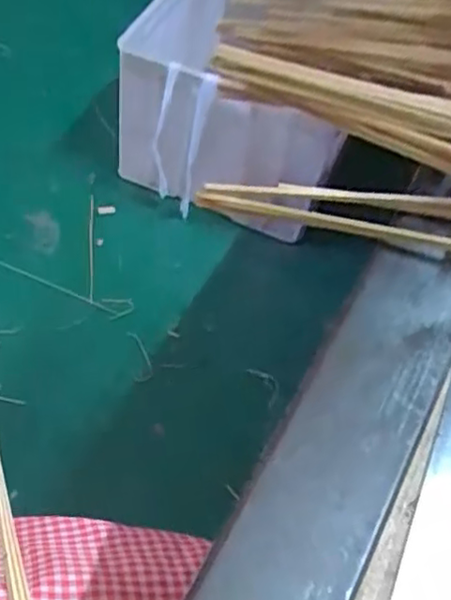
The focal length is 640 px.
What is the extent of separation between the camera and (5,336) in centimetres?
108.3

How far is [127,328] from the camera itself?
3.758 ft

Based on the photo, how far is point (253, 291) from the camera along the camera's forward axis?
4.008ft

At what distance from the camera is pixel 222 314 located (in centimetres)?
118.1

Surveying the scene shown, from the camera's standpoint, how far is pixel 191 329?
1.152m

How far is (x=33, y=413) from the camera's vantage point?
1.027 metres

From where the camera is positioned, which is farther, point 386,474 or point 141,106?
point 141,106

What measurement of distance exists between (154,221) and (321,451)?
1127mm

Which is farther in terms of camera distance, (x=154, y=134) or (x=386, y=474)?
(x=154, y=134)

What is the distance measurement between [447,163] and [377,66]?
0.241ft

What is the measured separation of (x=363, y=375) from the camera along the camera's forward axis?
31.8 centimetres

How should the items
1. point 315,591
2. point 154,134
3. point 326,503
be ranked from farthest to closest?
1. point 154,134
2. point 326,503
3. point 315,591

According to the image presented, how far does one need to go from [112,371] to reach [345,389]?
0.829 m

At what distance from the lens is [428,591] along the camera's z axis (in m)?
0.261

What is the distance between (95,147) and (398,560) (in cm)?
124.0

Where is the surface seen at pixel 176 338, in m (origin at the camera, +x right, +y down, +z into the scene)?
(-0.089, 0.071, 1.154)

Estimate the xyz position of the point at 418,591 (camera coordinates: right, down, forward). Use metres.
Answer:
(0.080, 0.120, 0.260)

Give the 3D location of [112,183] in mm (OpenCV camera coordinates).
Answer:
(-240, -234, 1379)

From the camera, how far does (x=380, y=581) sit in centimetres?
26.0

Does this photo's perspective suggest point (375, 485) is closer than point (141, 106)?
Yes

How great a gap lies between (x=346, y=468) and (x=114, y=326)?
894 mm

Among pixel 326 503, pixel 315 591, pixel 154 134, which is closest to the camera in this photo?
pixel 315 591

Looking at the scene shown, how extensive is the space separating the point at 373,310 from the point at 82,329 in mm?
856
